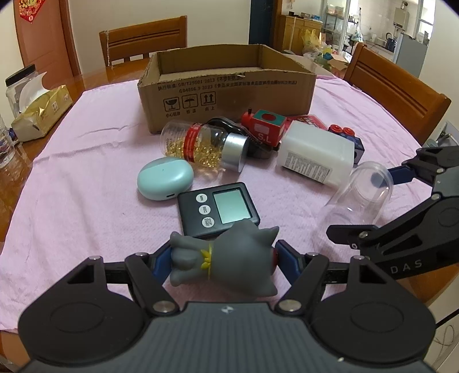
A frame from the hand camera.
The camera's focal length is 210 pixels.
Q1. Against the capsule bottle as a reference, what is the depth of the grey cat toy relative to the camera? Answer farther or closer.
A1. closer

Q2. In the image, to move the grey cat toy to the red toy train, is the direction down or up?
A2. up

Q3. Is the mint case at 165,178 thinner than 3 cm across? Answer yes or no.
A3. no

Q4. Within the camera frame, is the black timer situated up or down from the capsule bottle?
A4. down

Q5. Starting from the grey cat toy, which way in the image do you go to reach the open cardboard box at 229,95: up or down?
A5. up

